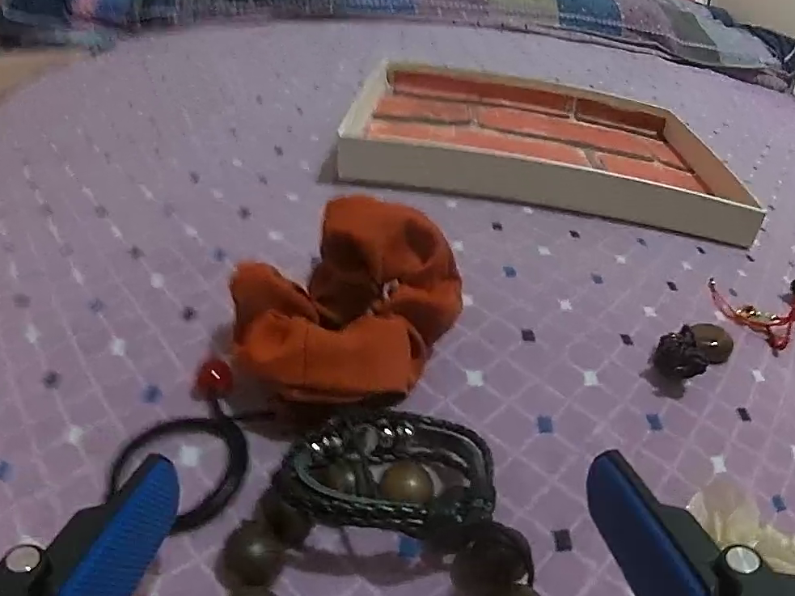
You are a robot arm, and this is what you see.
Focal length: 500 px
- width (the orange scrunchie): 9 centimeters
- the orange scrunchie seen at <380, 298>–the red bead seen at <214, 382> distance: 7 centimeters
